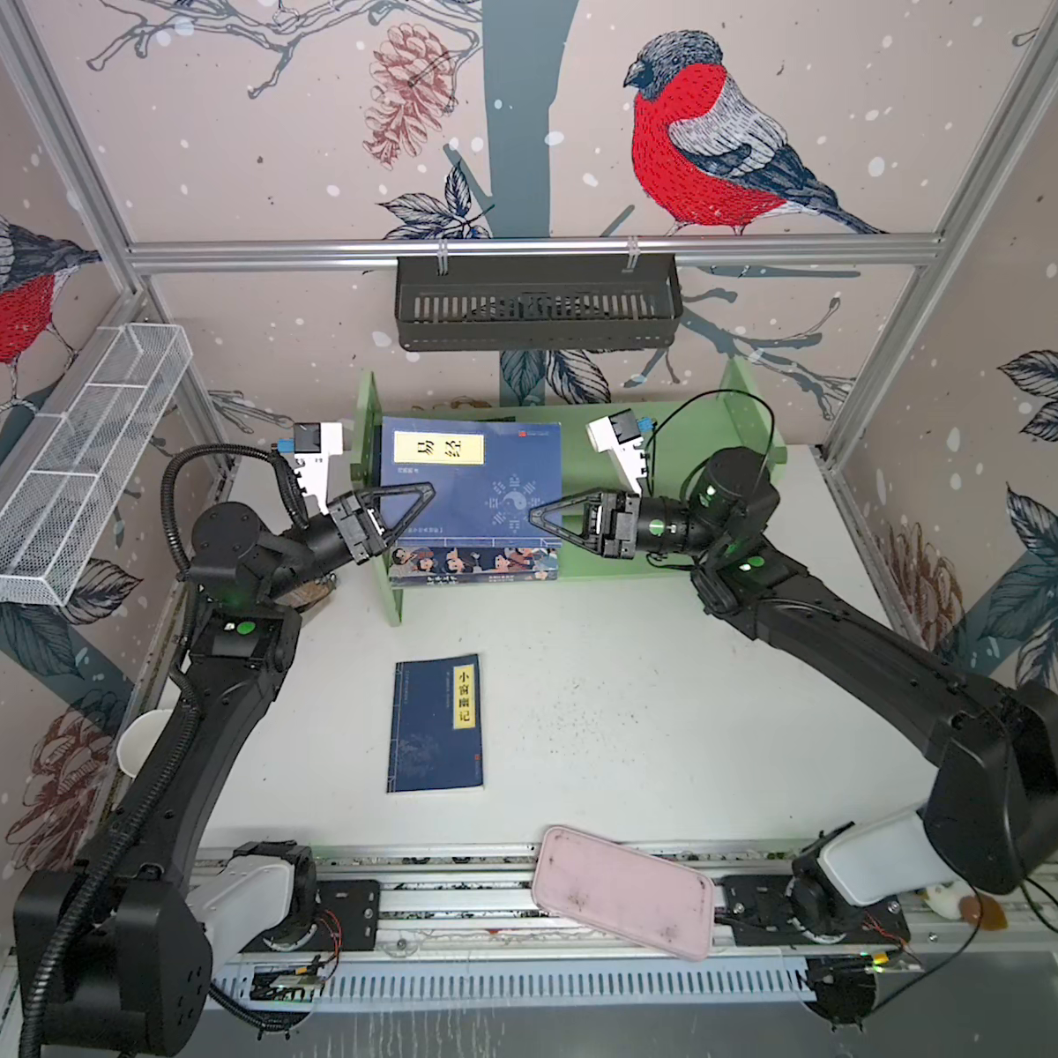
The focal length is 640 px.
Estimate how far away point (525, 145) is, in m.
0.865
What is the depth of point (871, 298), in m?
1.026
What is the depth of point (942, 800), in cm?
45.2
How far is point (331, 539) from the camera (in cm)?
60.7
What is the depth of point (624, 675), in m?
0.933
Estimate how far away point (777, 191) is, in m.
0.909
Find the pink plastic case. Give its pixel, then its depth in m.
(651, 898), 0.733 m
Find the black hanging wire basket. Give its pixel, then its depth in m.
(446, 302), 0.953 m
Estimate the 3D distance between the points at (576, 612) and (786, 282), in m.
0.611
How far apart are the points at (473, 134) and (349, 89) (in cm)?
16.4
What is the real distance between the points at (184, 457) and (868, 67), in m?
0.916
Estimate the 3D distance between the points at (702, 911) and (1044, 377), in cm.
74.6
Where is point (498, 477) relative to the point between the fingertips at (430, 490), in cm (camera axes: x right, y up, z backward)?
7.0, 1.4, -0.2
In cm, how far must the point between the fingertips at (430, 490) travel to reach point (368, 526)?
7.7
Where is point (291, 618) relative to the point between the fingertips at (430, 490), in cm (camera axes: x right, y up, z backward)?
-12.1, -12.0, 6.7
